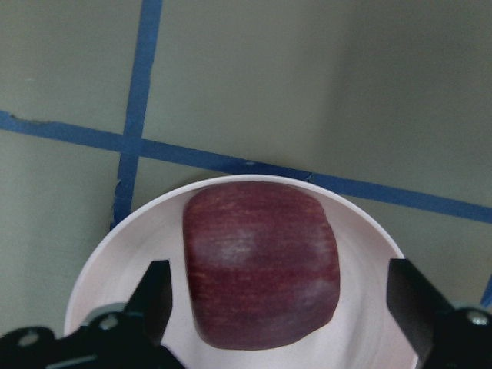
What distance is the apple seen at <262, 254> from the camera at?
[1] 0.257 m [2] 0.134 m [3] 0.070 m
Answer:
2
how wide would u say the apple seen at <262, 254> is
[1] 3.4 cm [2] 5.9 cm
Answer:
2
